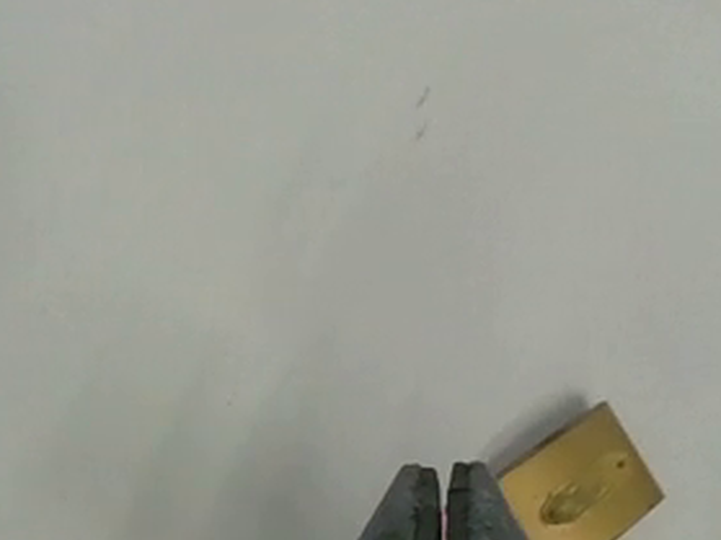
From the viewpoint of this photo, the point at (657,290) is 0.523 metres away.
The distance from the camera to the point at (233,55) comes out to 0.486 metres.
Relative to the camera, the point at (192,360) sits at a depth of 0.439 metres.
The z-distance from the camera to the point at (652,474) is 0.492 metres.
